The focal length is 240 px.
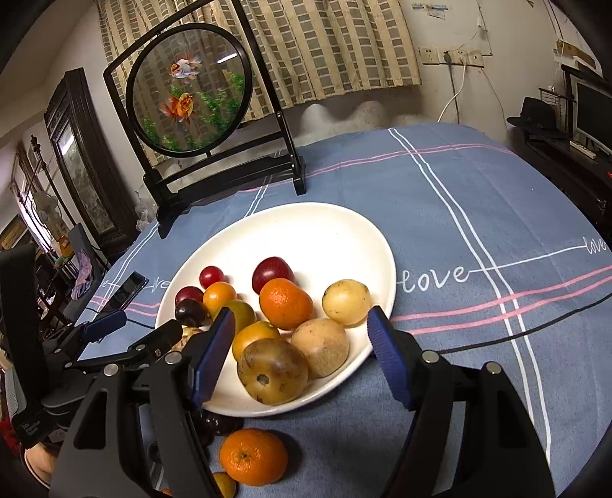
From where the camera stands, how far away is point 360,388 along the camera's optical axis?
14.4 cm

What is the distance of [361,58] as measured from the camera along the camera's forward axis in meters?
0.625

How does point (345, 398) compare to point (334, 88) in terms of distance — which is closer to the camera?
point (345, 398)

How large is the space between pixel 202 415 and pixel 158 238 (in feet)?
1.497

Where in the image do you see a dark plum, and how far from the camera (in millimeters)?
[218, 423], 131 millimeters

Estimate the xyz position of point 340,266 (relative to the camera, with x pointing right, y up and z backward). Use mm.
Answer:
(38, -17, -233)

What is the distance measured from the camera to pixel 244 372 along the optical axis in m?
0.128

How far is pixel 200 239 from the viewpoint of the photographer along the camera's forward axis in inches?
14.77

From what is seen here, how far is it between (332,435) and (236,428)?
0.073m

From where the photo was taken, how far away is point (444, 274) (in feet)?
0.609

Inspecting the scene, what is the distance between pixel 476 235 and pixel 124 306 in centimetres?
51.7

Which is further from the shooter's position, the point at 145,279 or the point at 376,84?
the point at 376,84

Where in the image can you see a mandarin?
(253, 456)

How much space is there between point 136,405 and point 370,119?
3.699ft

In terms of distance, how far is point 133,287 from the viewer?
1.112 ft

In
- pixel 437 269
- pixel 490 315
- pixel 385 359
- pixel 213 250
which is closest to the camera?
pixel 385 359

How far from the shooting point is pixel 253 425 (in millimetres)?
143

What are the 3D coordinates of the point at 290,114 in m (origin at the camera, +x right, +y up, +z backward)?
(-0.057, 0.610, -0.936)

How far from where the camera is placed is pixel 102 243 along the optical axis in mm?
1369
